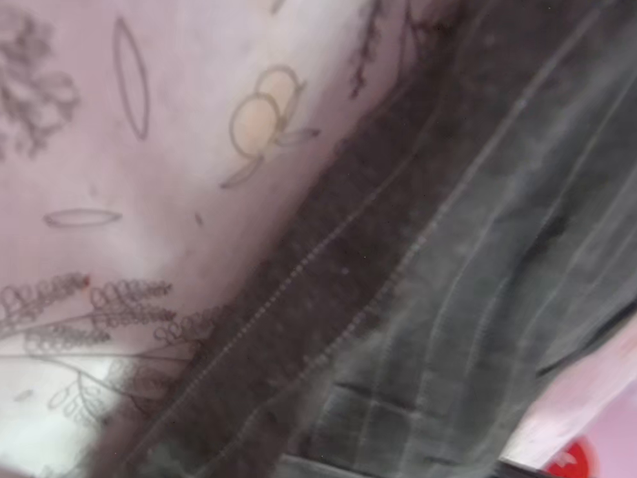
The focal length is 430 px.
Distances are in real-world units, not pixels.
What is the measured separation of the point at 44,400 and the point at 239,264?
4.3 centimetres

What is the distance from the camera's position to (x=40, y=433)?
0.07m

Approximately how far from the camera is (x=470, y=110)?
0.07 m

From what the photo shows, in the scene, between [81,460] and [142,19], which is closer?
[142,19]

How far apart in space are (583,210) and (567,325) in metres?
0.04

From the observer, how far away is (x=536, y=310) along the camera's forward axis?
114 mm

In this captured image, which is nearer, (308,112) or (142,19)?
(142,19)

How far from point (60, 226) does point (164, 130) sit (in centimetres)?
1.9

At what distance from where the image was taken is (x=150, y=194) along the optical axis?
0.201ft

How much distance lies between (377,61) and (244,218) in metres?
0.03

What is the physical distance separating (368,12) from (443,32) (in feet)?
0.06

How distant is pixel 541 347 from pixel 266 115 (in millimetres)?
90

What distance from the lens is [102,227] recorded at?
5.8 centimetres

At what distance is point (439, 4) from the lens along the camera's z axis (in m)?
0.08

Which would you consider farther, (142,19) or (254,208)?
(254,208)

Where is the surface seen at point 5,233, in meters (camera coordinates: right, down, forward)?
(-0.041, -0.001, 0.048)

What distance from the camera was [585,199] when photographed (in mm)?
101

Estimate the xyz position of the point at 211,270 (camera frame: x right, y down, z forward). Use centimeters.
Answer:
(-2.0, 0.5, 7.8)

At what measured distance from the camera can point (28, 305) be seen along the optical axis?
55 mm

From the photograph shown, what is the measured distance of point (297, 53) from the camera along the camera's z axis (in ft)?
0.22

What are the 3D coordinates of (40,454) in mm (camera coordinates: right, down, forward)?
(-52, 39, 70)
